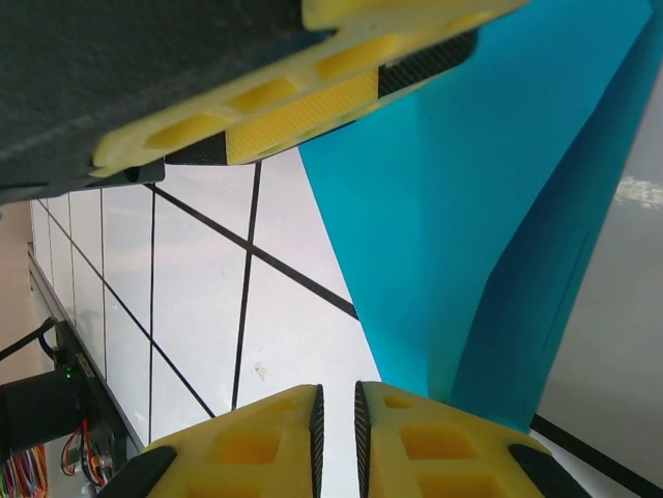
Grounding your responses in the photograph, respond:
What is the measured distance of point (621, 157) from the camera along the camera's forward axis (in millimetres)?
73

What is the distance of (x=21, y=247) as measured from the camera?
1.910 ft

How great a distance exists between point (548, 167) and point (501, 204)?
0.039 feet

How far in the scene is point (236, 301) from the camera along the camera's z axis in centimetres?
17.8

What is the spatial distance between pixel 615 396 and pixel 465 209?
48 millimetres

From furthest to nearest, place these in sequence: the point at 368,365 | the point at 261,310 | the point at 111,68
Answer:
1. the point at 261,310
2. the point at 368,365
3. the point at 111,68

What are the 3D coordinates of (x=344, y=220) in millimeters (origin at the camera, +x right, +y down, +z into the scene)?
(4, -10, 125)

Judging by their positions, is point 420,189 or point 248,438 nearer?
point 248,438

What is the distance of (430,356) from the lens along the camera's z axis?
10.6 centimetres

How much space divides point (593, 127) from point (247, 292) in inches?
5.26

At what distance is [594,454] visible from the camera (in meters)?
0.083

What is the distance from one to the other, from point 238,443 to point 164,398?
21.8 cm

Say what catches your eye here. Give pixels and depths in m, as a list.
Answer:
- paper [487, 208]: 0.091 m

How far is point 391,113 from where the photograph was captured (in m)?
0.108

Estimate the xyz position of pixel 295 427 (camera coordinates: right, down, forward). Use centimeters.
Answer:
(-0.6, 2.9, 6.9)

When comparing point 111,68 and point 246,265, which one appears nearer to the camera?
point 111,68

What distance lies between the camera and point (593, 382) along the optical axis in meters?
0.082

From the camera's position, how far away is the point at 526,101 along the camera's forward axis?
8.3 cm
